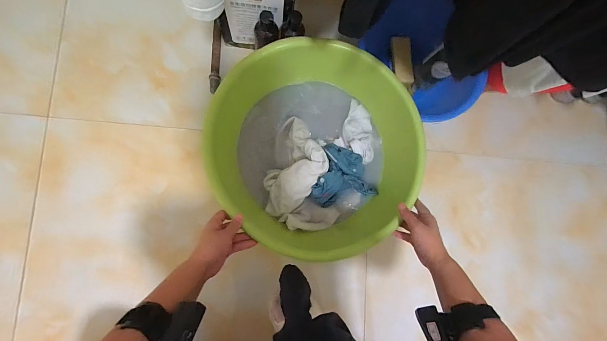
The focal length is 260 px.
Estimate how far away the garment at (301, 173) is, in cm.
63.7
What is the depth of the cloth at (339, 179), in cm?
64.0
